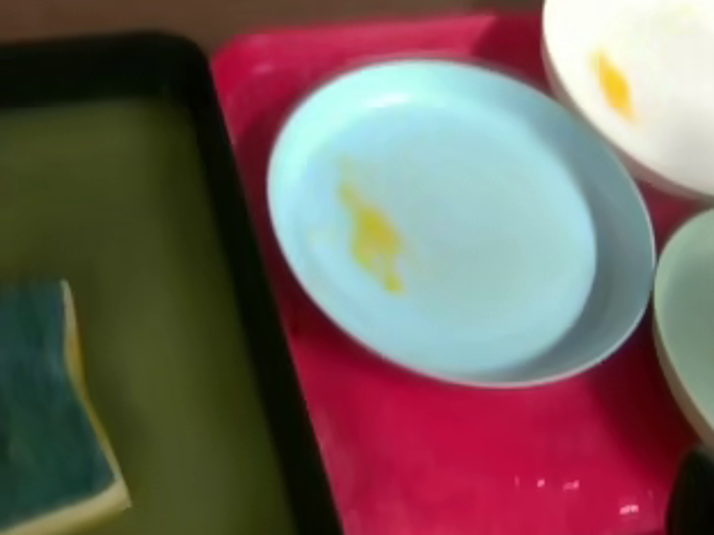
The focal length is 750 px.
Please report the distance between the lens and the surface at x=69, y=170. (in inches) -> 13.5 in.
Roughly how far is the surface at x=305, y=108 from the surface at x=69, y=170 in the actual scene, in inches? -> 4.7 in.
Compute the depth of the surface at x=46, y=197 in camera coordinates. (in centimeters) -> 33.3 cm.
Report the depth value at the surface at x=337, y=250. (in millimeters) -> 350 mm.
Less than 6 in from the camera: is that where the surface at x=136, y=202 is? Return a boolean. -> False
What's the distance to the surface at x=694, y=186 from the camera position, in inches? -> 15.5 in.
